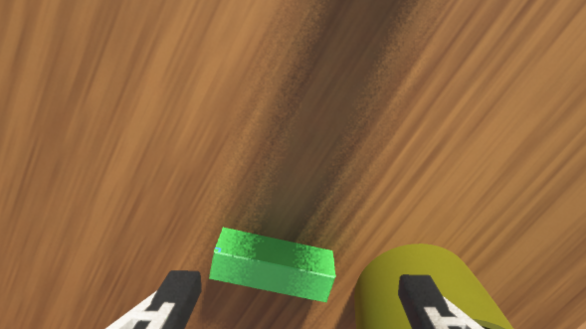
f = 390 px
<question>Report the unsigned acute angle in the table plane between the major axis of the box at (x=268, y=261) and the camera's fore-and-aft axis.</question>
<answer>Around 81°.</answer>
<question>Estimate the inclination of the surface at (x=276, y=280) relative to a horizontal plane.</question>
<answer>Around 0°.</answer>
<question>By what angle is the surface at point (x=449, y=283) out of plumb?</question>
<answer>Around 2°.</answer>
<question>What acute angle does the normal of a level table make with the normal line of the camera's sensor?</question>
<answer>Around 21°.</answer>
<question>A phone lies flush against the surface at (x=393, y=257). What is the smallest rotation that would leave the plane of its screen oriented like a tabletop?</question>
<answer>Around 85°.</answer>
